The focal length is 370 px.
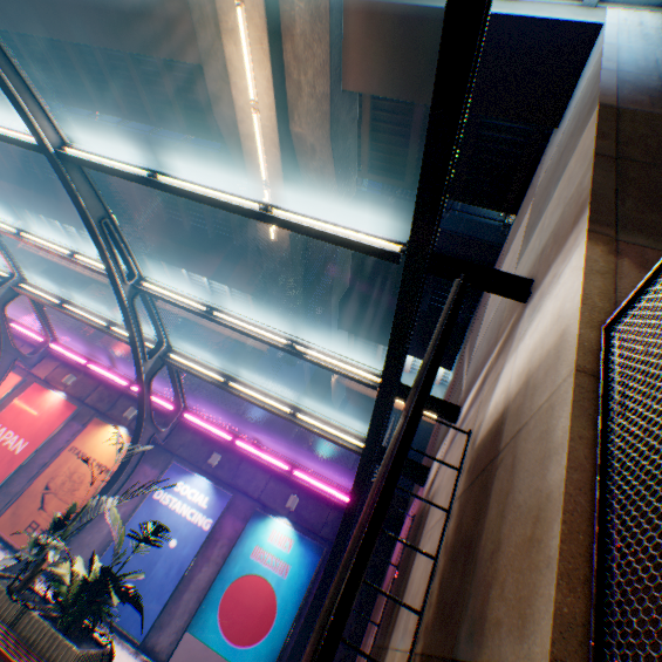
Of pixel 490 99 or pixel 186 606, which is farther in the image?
pixel 186 606

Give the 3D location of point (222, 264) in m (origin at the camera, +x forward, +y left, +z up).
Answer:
(20.12, 5.89, 3.65)

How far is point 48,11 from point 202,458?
685 inches

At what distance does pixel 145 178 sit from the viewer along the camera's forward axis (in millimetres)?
6375

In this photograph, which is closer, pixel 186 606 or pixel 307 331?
pixel 186 606

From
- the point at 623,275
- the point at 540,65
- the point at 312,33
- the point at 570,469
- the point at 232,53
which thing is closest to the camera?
the point at 570,469

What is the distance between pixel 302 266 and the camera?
16168 mm

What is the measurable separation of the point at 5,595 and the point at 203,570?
6554 millimetres

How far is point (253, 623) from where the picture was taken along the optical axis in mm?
10985

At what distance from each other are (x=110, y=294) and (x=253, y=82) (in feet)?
164

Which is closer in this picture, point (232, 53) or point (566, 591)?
point (566, 591)

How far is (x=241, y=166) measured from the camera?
14.2 meters

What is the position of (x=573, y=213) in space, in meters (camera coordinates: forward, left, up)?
(3.85, -2.51, 1.22)

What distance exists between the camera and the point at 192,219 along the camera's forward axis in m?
21.2

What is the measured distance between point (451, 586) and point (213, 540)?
37.0 ft

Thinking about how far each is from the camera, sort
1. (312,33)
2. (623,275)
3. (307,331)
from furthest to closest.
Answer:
(307,331) → (312,33) → (623,275)

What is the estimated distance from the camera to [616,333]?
2269 mm

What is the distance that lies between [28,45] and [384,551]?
26515mm

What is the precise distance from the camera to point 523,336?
4.11m

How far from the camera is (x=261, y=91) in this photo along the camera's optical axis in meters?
10.3

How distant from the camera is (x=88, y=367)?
15.3 meters

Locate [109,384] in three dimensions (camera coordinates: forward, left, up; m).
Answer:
(15.90, 9.35, -2.24)

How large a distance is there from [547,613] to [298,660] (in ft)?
34.4
